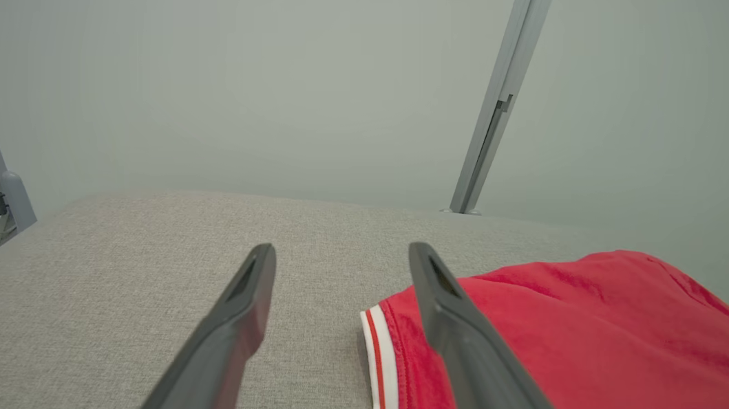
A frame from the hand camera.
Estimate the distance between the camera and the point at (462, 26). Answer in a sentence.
The point at (462, 26) has a depth from the camera of 60.8 centimetres.
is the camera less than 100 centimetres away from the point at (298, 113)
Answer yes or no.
yes
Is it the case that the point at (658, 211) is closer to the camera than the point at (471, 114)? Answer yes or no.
no
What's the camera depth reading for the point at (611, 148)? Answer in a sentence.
The distance from the camera to the point at (611, 148) comes out to 75.3 centimetres.
